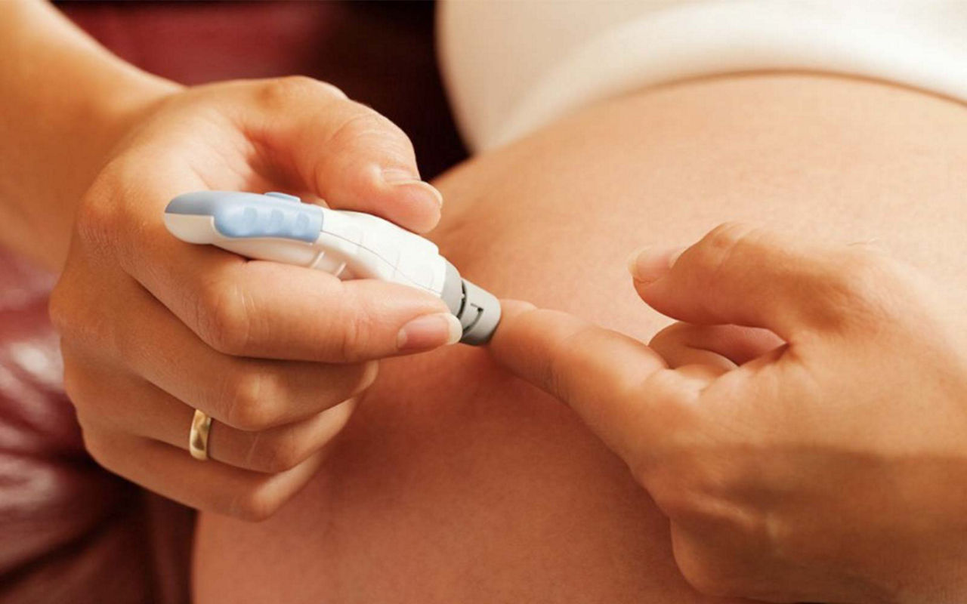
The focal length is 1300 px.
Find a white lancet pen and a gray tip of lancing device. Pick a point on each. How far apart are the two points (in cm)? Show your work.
White lancet pen: pixel (330, 247), depth ≈ 31.7 cm
Gray tip of lancing device: pixel (471, 307), depth ≈ 36.0 cm
Gap across the image ≈ 3.7 cm
Depth gap = 36.0 − 31.7 = 4.3 cm
Straight-line distance = √(gap across the image² + depth gap²) = √(3.7² + 4.3²) = 5.7 cm
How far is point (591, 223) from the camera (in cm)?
40.5
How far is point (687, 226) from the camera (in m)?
0.393
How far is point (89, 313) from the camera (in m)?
0.365
